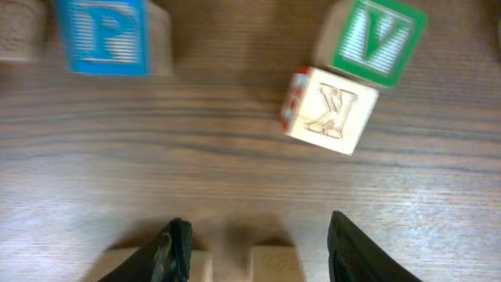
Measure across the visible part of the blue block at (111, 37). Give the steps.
Real span ≈ 3.3 cm
Edges: (63, 37), (148, 37)
Span in the image = 148 − 63 = 85 px
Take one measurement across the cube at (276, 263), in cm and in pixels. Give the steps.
Real span ≈ 3.0 cm
Edges: (250, 263), (300, 263)
Span in the image = 300 − 250 = 50 px
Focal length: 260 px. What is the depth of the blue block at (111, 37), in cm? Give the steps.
Distance from the camera = focal length × real span / span in the image = 260 × 3.3 / 85 = 10.1 cm
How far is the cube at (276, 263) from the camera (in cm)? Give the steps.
Distance from the camera = focal length × real span / span in the image = 260 × 3.0 / 50 = 15.6 cm
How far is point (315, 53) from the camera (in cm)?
12.9
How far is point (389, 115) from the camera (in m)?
0.139
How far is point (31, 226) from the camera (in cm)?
15.8
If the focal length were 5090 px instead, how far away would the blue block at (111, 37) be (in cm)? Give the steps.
Distance from the camera = focal length × real span / span in the image = 5090 × 3.3 / 85 = 197.6 cm
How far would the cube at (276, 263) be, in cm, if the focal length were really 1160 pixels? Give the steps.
Distance from the camera = focal length × real span / span in the image = 1160 × 3.0 / 50 = 69.6 cm
